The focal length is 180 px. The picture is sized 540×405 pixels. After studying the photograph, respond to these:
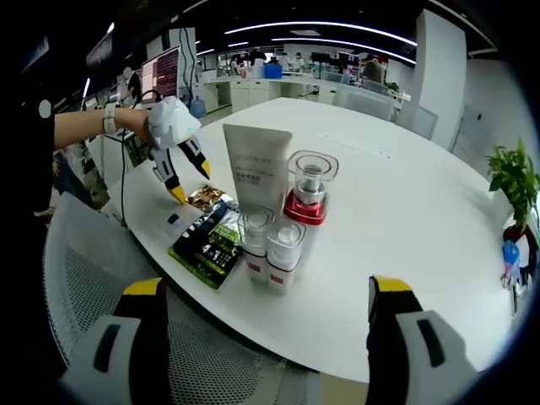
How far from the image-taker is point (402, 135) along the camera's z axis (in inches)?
25.96

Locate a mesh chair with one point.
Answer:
(93, 261)

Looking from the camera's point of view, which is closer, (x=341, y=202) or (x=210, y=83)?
(x=341, y=202)

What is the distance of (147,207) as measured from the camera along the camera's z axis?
0.330m

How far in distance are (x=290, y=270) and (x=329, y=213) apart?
7.29 inches

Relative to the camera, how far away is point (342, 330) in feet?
0.541

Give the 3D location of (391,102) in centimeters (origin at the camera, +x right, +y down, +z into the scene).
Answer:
(80.1, -64.9, 81.5)

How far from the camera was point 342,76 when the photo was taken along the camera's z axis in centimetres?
258.6

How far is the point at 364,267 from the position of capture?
22.8 centimetres

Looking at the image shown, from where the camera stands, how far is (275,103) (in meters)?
0.927

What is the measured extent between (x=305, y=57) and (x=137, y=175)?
17.247ft

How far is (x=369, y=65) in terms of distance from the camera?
96.53 inches

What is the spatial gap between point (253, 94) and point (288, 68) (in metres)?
2.732

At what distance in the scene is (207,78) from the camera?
9.154ft

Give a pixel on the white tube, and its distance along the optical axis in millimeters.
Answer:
(256, 167), 145 millimeters

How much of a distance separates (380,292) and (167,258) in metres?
0.285

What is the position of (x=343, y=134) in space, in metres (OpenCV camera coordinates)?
(0.279, -0.250, 0.582)

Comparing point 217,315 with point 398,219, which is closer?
point 217,315

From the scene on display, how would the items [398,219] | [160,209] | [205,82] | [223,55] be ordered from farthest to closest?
[223,55]
[205,82]
[160,209]
[398,219]
